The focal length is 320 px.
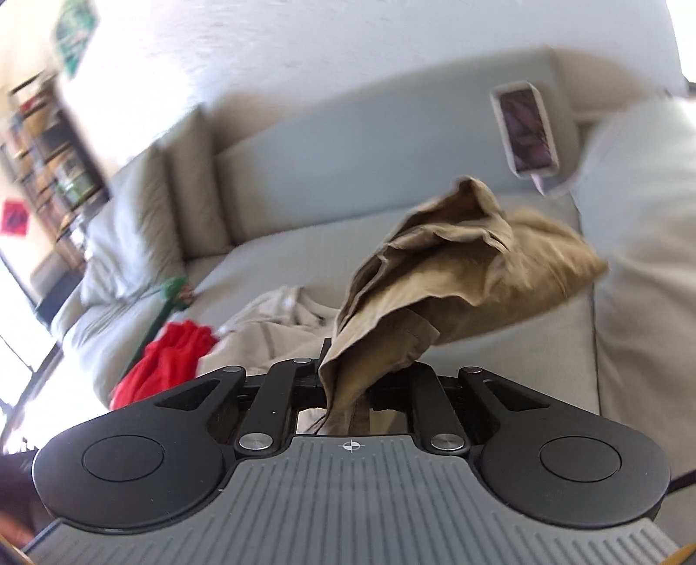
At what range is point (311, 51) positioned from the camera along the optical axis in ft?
2.14

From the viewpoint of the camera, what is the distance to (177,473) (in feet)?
0.14

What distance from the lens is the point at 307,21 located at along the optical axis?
0.59 m

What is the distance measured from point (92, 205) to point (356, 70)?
1.84 metres

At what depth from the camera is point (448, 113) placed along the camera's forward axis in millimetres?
525

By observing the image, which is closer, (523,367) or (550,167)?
(523,367)

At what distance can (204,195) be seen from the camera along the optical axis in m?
0.86

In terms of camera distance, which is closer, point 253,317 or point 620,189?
point 620,189

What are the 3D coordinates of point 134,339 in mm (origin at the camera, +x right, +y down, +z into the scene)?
(-572, 162, 688)

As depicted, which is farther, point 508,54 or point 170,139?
point 170,139

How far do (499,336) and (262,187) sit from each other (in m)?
0.71

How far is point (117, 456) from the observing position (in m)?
0.04

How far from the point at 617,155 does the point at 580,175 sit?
0.08 metres

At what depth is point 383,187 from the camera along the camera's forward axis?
0.64m

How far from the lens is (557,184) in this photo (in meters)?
0.45

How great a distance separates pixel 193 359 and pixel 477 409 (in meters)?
0.36

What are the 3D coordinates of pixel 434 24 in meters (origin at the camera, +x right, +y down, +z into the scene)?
(0.165, -0.530, 0.514)
